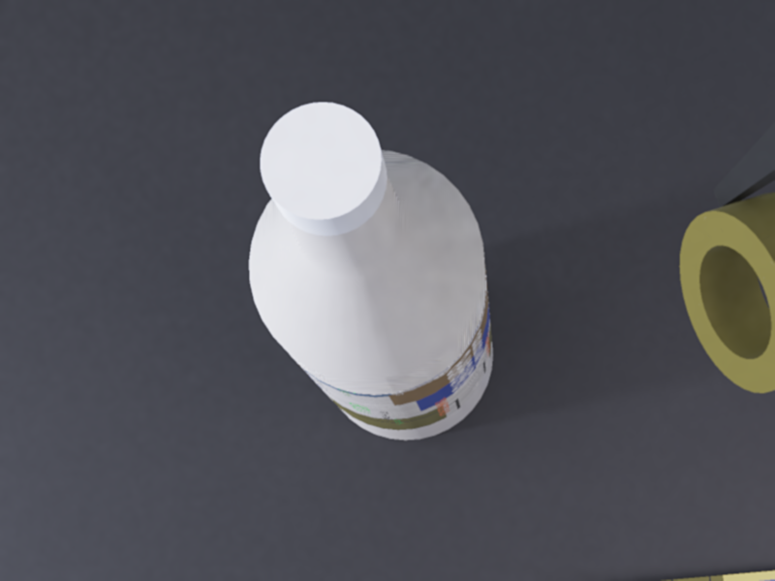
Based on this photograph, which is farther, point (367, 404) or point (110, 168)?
point (110, 168)

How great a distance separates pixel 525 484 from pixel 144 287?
0.193 meters

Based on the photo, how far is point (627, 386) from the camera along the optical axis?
65.2 centimetres

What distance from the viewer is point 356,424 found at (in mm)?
658

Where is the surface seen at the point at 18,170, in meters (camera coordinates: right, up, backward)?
(-0.171, 0.056, -0.695)

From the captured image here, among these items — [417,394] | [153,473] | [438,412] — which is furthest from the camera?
[153,473]

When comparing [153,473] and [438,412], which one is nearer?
[438,412]

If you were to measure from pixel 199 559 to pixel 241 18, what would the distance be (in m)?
0.250

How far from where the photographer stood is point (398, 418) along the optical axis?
578mm

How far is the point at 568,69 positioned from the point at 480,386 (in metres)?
0.157

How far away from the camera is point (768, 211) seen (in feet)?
1.280

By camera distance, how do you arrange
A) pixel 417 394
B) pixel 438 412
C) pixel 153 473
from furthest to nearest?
1. pixel 153 473
2. pixel 438 412
3. pixel 417 394

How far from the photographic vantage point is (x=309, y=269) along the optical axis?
0.432 m

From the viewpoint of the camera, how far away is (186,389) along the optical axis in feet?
2.191

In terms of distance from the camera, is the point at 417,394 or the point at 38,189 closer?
the point at 417,394

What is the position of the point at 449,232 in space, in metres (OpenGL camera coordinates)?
(0.019, 0.018, -0.457)

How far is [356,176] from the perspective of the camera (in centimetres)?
36.7

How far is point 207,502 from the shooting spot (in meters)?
0.657

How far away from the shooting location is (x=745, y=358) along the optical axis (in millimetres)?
404

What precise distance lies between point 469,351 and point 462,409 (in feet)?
0.351

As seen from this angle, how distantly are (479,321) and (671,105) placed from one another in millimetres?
217

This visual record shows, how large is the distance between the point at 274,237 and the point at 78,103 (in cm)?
27.8

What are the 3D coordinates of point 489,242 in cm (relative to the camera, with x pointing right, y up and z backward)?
(4.6, 2.1, -67.0)
